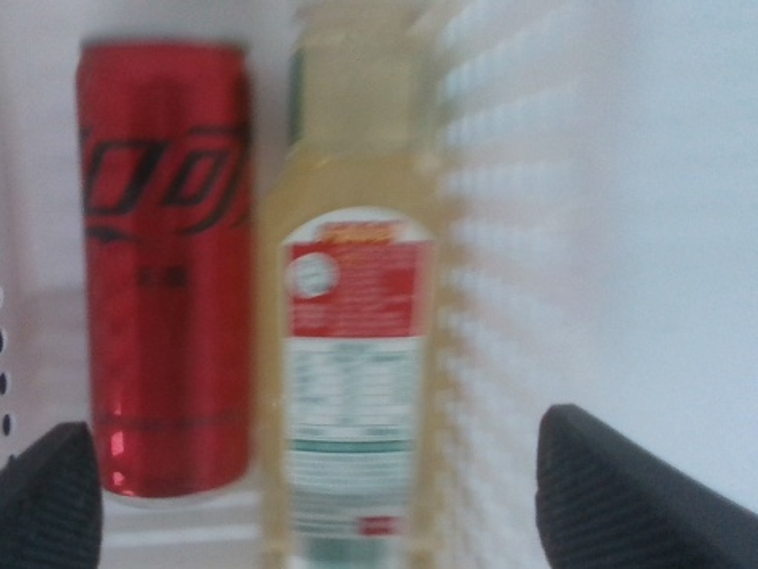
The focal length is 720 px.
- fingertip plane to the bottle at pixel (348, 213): 9.6 cm
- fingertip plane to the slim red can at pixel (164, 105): 10.8 cm
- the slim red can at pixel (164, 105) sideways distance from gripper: 4.2 cm left
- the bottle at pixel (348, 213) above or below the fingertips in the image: above
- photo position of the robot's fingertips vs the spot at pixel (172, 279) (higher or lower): lower
